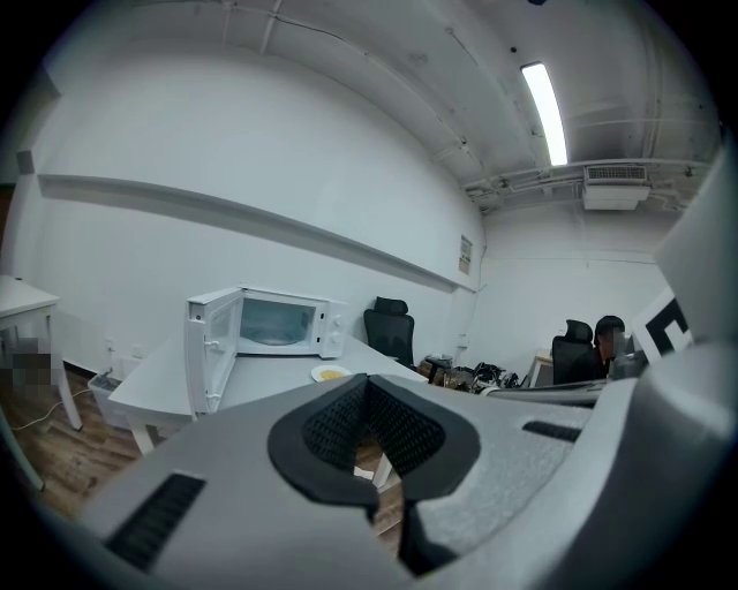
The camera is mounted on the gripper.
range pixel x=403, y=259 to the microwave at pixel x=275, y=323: 4.2 ft
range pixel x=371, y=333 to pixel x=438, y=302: 4.3 ft
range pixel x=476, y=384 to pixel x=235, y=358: 7.1 ft
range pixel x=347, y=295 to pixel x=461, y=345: 7.5 ft
